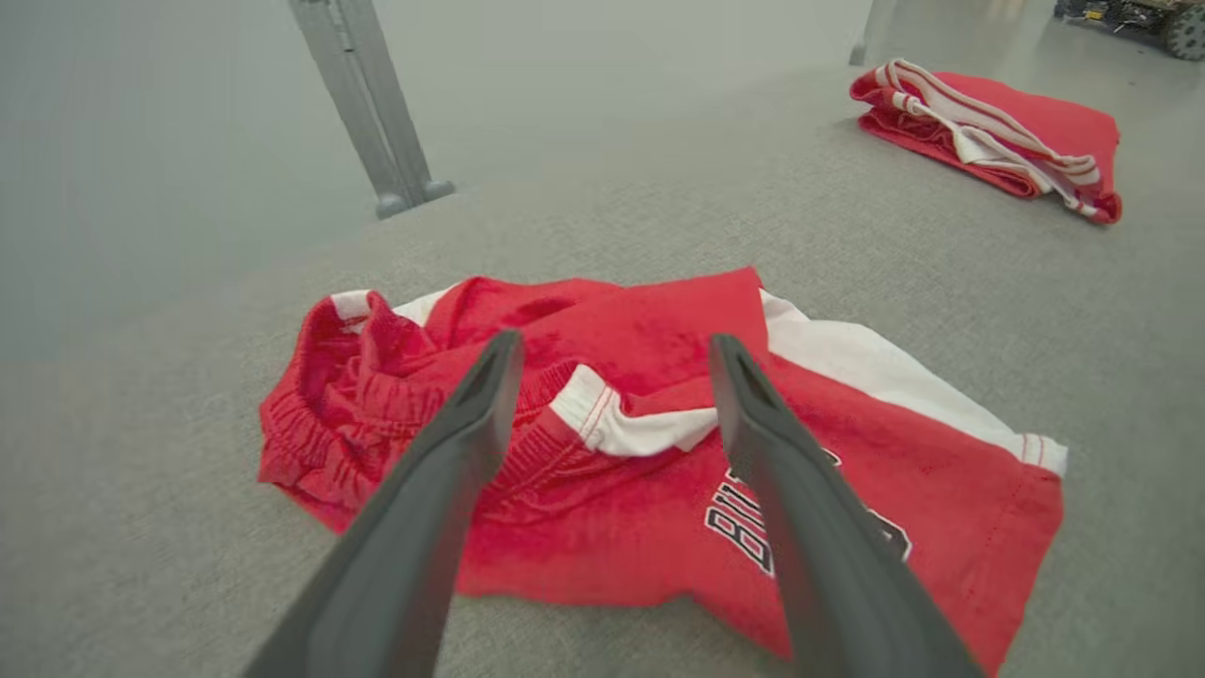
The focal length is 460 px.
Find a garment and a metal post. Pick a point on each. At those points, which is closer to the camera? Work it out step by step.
Garment: at (617, 519), depth ≈ 15.8 cm
Metal post: at (341, 26), depth ≈ 48.7 cm
Comparison: 15.8 < 48.7
Answer: garment
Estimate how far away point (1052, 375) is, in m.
0.230
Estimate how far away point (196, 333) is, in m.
0.271
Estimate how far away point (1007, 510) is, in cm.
16.3
